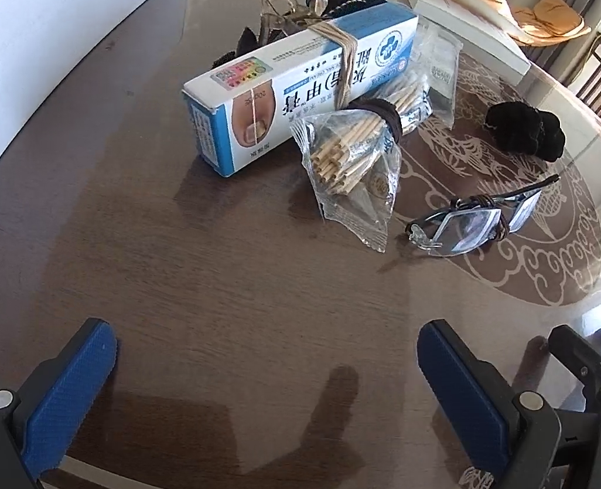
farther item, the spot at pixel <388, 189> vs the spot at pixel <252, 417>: The spot at pixel <388, 189>
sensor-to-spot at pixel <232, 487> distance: 10.1 centimetres
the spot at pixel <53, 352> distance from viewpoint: 10.1 centimetres
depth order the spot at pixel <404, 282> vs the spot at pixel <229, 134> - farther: The spot at pixel <404, 282>
